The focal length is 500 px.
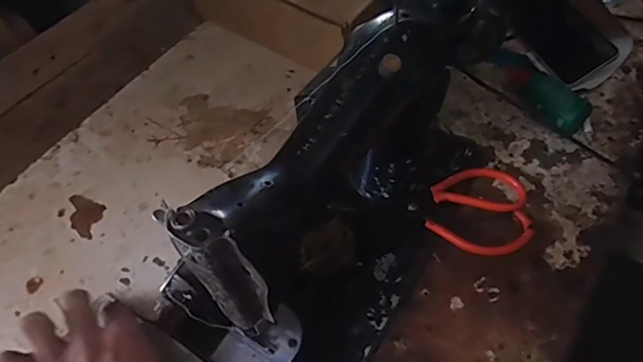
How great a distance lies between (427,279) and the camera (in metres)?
0.468

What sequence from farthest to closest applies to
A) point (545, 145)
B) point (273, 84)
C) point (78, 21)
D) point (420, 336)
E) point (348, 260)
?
point (78, 21) > point (273, 84) > point (545, 145) > point (348, 260) > point (420, 336)

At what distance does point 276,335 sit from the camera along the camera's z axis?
1.490 feet

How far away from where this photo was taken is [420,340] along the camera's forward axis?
1.430ft

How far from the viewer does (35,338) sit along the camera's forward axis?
0.392 meters

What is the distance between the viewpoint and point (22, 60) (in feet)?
2.235

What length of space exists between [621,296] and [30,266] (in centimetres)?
115.1

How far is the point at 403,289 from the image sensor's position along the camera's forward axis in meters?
0.466

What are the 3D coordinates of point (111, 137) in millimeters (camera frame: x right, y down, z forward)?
(-234, -51, 602)

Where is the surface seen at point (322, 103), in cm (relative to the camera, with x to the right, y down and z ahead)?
(0.2, -5.7, 36.6)

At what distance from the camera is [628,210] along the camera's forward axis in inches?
21.71

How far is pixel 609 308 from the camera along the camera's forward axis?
3.628 ft

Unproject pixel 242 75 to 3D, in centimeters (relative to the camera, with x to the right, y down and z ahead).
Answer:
(-9.6, -13.3, 64.1)

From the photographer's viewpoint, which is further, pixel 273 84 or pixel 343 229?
pixel 273 84

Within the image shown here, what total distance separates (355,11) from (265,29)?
0.530 ft

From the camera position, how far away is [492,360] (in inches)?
16.46

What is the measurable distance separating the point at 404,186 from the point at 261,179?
0.686 feet

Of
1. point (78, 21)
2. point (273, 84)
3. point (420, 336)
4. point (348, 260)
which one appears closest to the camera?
point (420, 336)

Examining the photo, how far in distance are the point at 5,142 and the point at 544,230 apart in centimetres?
67.4

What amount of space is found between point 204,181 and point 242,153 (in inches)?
2.00

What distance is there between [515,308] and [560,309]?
41mm

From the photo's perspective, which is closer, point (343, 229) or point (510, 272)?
point (510, 272)
